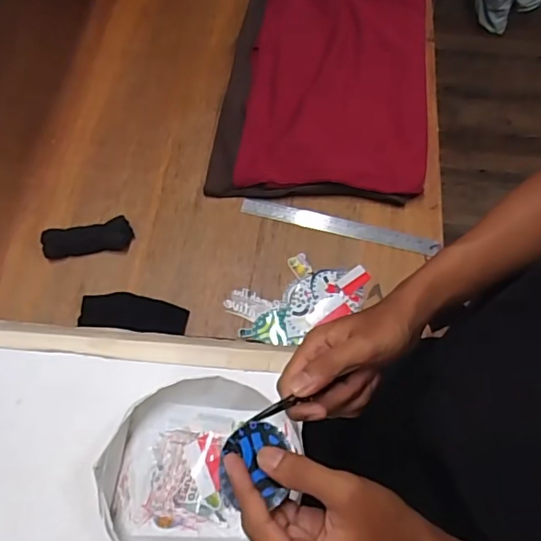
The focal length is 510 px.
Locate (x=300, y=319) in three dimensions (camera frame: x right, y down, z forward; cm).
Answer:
(4.8, 7.2, 77.4)

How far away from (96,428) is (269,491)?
0.970ft

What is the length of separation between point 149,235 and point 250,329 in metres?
0.231

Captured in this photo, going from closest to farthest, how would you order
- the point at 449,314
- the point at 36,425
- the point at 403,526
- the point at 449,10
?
the point at 403,526 → the point at 449,314 → the point at 36,425 → the point at 449,10

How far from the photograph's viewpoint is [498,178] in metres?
1.720

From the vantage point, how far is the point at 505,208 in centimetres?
45.5

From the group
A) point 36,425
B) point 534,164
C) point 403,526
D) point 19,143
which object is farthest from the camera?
point 534,164

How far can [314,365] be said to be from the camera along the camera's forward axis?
1.266 feet

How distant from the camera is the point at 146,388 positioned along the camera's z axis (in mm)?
601

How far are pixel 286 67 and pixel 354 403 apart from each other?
0.645 meters

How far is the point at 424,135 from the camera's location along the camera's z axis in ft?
2.899

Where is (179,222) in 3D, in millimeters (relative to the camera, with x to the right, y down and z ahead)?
(-144, -81, 849)

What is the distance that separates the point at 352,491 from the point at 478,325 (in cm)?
18.9

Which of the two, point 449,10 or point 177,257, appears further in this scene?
point 449,10

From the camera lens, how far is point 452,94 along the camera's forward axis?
1.868 meters

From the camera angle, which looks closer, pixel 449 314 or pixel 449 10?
pixel 449 314

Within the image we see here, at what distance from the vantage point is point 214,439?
56.1cm

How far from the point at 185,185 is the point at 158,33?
0.348 meters

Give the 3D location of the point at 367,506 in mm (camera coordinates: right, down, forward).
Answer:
(64, 151, 335)

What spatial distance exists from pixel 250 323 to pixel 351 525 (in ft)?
1.544

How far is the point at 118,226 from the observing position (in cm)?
83.2

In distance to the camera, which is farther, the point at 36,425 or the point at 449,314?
the point at 36,425

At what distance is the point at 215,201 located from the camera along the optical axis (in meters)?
0.860
